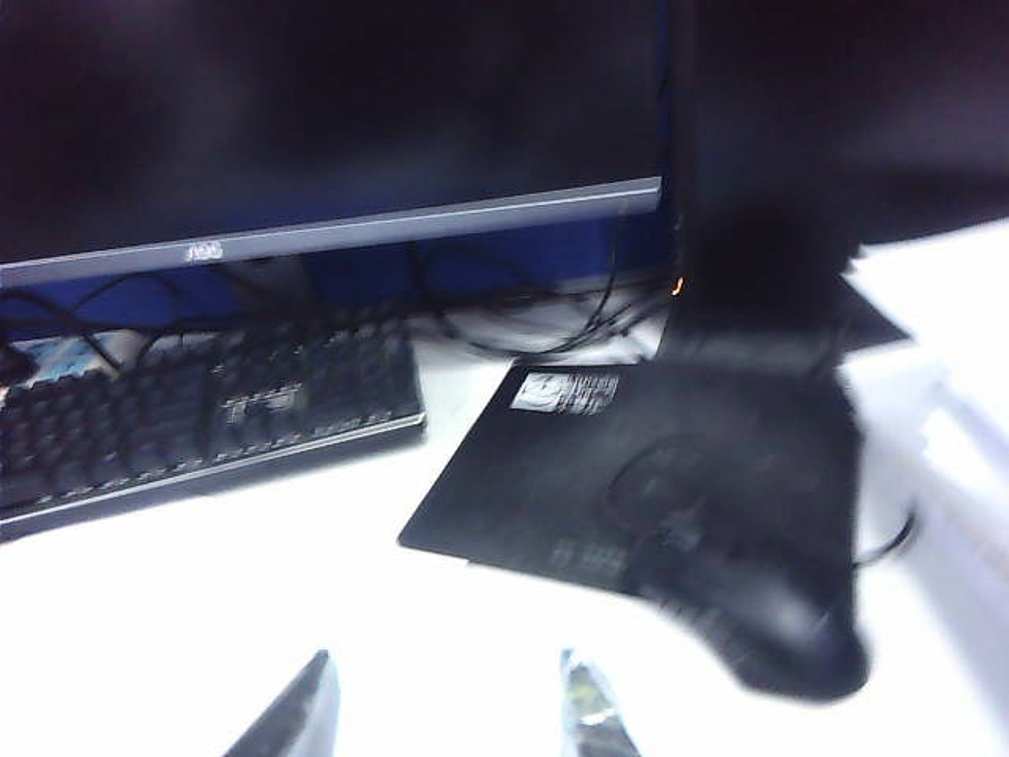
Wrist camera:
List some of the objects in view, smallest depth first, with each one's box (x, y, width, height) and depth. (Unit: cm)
1. black computer mouse: [624, 517, 245, 183], 33.0 cm
2. black cable: [853, 505, 65, 64], 38.2 cm
3. black computer monitor: [0, 0, 664, 287], 45.0 cm
4. black mouse pad: [399, 364, 460, 226], 46.0 cm
5. black keyboard: [0, 320, 424, 221], 50.2 cm
6. black cable: [571, 298, 97, 60], 60.2 cm
7. black cable: [408, 222, 215, 138], 61.3 cm
8. black cable: [0, 290, 123, 82], 61.7 cm
9. black cable: [134, 311, 155, 55], 64.0 cm
10. black cable: [5, 309, 282, 25], 64.4 cm
11. black cable: [478, 276, 190, 63], 65.0 cm
12. black cable: [479, 216, 147, 115], 66.0 cm
13. black cable: [426, 243, 137, 65], 66.4 cm

